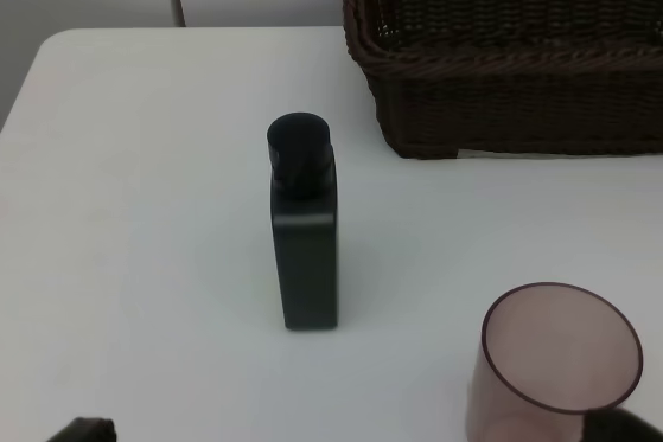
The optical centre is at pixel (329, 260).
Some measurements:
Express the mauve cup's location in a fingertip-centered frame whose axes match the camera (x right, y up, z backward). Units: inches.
(4.3, -0.5, -8.9)
